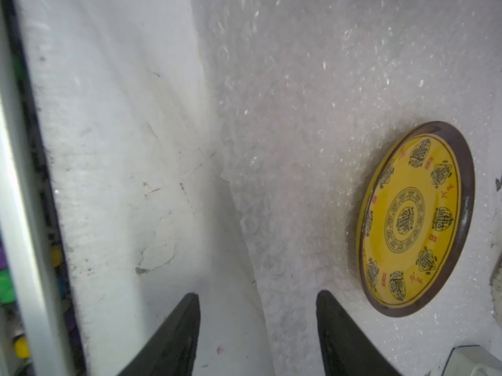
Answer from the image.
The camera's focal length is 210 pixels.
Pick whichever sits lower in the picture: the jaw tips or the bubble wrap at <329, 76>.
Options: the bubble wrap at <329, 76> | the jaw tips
the jaw tips
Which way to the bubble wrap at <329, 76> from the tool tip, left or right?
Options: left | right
right
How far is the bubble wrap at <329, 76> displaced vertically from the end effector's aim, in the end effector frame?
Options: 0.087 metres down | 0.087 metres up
0.087 metres up
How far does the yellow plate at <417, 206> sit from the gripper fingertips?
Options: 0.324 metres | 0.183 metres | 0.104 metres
0.183 metres
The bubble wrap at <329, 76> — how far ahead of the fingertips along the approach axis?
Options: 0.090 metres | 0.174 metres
0.090 metres
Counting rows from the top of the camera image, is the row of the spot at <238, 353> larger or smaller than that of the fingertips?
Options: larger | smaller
larger
